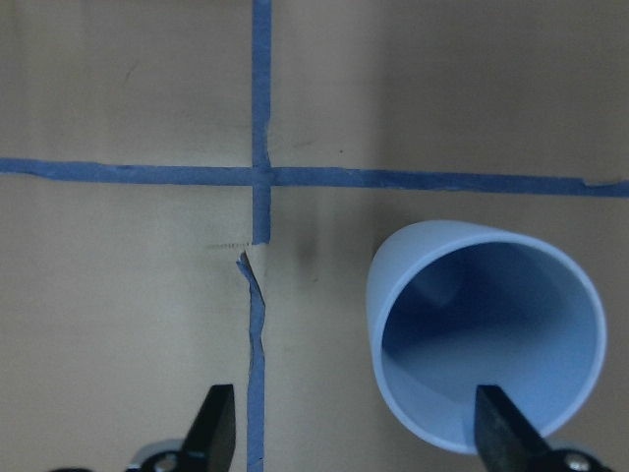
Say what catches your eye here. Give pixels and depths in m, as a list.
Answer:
- upright blue cup [486, 325]: 0.227 m

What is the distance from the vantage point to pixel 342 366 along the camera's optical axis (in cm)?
26.9

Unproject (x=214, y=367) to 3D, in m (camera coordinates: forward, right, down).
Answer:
(0.268, -0.060, 0.076)

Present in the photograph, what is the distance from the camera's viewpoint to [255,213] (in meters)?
0.252

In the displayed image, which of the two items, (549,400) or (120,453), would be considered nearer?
(549,400)

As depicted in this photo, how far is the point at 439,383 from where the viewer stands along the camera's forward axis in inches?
7.99

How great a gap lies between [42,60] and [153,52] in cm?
5.8

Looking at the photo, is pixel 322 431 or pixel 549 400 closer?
pixel 549 400

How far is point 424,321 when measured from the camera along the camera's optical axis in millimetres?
257

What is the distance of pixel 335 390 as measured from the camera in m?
0.271

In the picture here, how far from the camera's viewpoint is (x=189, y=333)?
264 mm

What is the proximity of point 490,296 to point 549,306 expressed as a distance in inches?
1.99

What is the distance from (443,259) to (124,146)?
18.5cm

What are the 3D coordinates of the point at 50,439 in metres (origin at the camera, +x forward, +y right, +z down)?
(0.275, -0.162, 0.122)

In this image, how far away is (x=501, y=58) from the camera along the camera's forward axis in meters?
0.239

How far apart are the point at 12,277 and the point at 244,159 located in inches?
5.83

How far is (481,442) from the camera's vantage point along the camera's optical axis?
0.471 ft

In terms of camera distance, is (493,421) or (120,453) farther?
(120,453)
